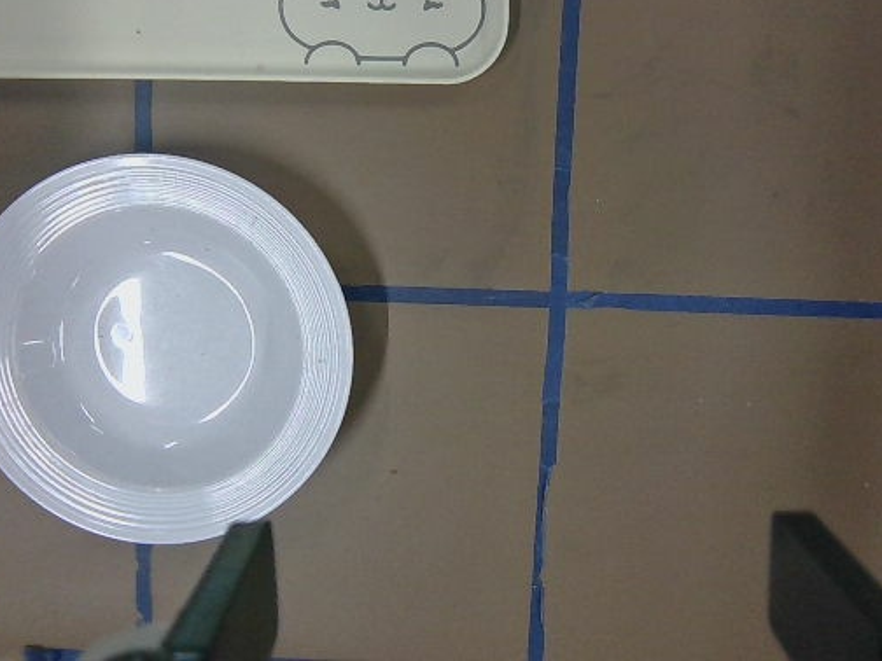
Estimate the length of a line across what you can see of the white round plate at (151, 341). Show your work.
Actual size ≈ 22.5 cm
Edges: (152, 156), (152, 542)
Size in the image = 542 − 156 = 386 px
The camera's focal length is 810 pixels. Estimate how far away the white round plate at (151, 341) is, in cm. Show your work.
Depth = focal length × actual size / size in the image = 810 × 22.5 / 386 = 47.2 cm
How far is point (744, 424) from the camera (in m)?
0.492
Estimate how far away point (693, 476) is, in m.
0.496
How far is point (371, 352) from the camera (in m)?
0.487
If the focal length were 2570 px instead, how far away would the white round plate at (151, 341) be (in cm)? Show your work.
Depth = focal length × actual size / size in the image = 2570 × 22.5 / 386 = 149.8 cm
